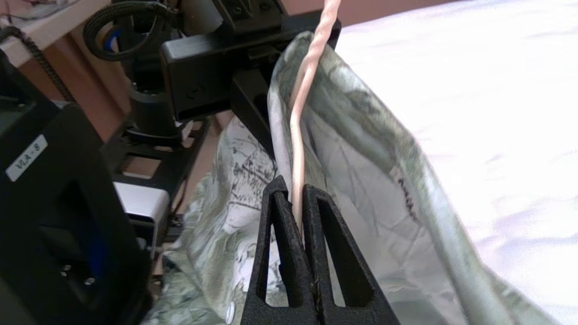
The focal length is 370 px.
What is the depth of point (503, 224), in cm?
32.5
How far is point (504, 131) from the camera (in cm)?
41.7
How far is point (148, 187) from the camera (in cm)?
51.6
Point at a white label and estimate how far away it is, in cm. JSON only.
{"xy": [16, 168], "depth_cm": 24.0}
